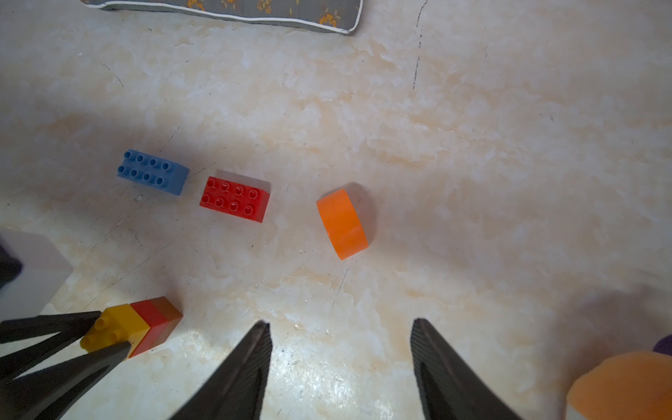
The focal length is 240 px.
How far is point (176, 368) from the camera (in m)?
0.240
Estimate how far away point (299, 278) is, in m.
0.250
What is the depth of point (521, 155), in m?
0.259
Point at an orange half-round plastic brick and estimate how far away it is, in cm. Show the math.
Location: (341, 223)
Opposite edges: (329, 195), (355, 253)
Size in pixels = sqrt((355 - 329)^2 + (253 - 195)^2) = 64 px
Real size: about 6.0 cm
Distance from the camera = focal length * real size / size in pixels = 240 * 6.0 / 64 = 22.5 cm
